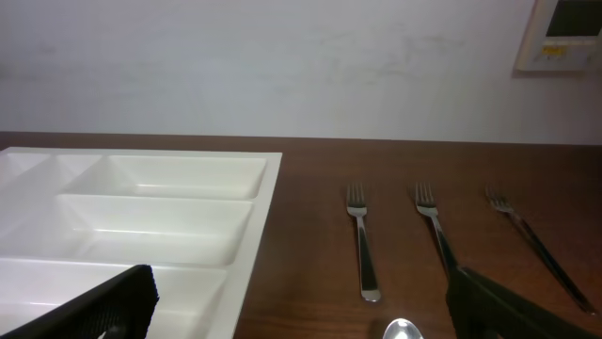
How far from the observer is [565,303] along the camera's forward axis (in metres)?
0.285

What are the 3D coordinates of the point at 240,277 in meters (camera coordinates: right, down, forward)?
(-0.047, 0.089, 0.248)

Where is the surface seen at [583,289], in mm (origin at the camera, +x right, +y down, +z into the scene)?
(282, 119, 299)

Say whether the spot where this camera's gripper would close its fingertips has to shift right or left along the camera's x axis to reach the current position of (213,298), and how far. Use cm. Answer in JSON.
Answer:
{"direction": "left", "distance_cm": 7.4}

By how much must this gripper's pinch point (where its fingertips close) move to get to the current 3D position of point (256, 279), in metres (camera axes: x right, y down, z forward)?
(-0.043, 0.079, 0.218)

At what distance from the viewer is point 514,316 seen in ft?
0.216

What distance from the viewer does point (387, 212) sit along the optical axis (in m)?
0.408

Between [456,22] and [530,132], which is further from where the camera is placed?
[530,132]

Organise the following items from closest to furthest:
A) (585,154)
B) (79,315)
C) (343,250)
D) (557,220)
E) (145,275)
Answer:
(79,315) → (145,275) → (343,250) → (557,220) → (585,154)

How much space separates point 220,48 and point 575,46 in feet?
2.006

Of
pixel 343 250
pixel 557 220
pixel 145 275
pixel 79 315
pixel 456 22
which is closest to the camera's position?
pixel 79 315

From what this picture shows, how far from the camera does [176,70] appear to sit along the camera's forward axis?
0.593m

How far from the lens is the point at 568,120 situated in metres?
0.585

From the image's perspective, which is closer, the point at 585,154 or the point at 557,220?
the point at 557,220

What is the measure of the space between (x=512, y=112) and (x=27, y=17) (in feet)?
3.062

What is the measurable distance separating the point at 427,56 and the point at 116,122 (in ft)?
2.109

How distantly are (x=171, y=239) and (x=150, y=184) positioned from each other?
14.2 centimetres

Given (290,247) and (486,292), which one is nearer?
(486,292)

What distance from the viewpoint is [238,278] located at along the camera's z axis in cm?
24.7

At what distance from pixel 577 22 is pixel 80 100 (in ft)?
3.024

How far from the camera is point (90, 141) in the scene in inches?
24.60

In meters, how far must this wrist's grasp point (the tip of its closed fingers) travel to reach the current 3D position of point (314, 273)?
0.235

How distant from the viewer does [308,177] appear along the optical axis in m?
0.491

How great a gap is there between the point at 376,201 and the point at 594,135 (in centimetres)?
51.2

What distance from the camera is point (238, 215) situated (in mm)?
352

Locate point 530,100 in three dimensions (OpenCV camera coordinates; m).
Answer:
(0.440, -0.128, 0.571)

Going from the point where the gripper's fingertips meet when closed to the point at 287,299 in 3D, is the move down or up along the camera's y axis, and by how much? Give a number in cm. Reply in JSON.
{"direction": "down", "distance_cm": 9.0}
